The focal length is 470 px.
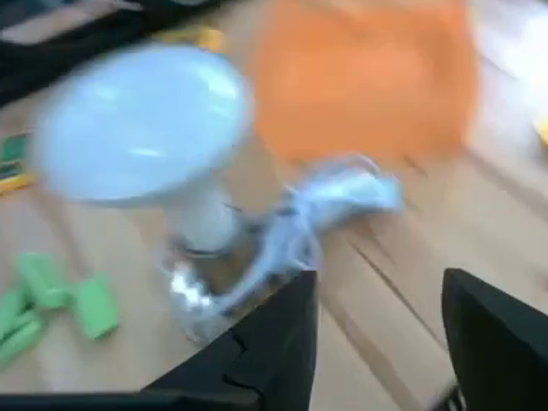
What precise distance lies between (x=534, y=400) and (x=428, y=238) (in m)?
0.273

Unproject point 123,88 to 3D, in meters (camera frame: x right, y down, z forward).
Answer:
(-0.065, -0.052, 0.220)

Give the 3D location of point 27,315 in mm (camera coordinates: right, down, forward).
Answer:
(-173, 79, 359)

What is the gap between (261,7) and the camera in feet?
1.915

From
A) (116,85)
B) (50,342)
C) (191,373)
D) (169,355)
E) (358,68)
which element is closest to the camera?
(191,373)

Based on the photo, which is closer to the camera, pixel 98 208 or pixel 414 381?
pixel 414 381

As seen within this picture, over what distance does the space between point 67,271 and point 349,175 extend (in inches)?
9.17

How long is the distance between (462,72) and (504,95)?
0.150 ft

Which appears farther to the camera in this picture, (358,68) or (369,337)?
(358,68)

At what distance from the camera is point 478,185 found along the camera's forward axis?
0.342 metres

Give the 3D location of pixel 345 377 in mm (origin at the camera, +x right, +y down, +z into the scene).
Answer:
(44, 105, 279)

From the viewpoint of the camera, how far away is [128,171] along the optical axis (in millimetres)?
194

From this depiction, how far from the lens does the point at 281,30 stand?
1.773 ft

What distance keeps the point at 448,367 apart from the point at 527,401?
0.734 ft

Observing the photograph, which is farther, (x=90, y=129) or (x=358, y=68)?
(x=358, y=68)

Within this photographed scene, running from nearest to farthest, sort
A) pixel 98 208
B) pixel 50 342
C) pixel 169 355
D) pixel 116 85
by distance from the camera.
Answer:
pixel 116 85, pixel 169 355, pixel 50 342, pixel 98 208

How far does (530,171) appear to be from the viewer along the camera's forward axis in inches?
13.29

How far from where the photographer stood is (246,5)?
1.955ft

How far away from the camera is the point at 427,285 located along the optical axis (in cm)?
30.2

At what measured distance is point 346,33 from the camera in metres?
0.509

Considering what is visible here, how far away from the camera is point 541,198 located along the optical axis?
0.321m

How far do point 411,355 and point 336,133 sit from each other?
0.690ft

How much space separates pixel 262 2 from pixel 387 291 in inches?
16.89
